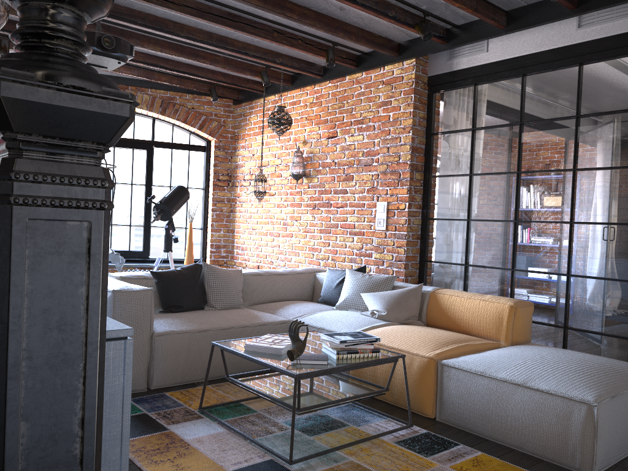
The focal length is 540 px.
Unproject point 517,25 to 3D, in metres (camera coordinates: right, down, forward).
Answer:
(1.47, -1.55, 3.94)

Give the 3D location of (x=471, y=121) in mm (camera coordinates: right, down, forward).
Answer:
(1304, -977, 4508)

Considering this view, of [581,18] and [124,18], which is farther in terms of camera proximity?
[124,18]

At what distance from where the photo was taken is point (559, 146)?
3942 mm

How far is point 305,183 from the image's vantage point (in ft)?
19.1

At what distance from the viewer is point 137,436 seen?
8.78ft

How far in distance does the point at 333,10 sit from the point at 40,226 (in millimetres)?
3829

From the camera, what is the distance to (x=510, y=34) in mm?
4214

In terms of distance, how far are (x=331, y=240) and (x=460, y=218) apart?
55.8 inches

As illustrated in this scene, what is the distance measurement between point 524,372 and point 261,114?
15.1 feet

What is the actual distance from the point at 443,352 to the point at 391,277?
1.23 m

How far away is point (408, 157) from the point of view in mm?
4748

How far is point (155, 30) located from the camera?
174 inches

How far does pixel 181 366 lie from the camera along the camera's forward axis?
3.52m

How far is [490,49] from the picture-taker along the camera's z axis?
14.3 ft

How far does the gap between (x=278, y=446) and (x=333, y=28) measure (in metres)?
3.15

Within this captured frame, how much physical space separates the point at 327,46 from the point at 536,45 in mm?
1793

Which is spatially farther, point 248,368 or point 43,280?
point 248,368

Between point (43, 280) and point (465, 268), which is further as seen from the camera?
point (465, 268)

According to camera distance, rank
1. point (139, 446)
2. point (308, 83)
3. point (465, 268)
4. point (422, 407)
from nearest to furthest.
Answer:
point (139, 446) → point (422, 407) → point (465, 268) → point (308, 83)

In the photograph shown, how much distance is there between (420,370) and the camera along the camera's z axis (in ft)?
10.4

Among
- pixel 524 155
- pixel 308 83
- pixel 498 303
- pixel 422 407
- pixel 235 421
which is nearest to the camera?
pixel 235 421

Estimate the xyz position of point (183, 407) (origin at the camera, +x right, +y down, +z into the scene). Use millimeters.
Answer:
(-750, 965, 3115)
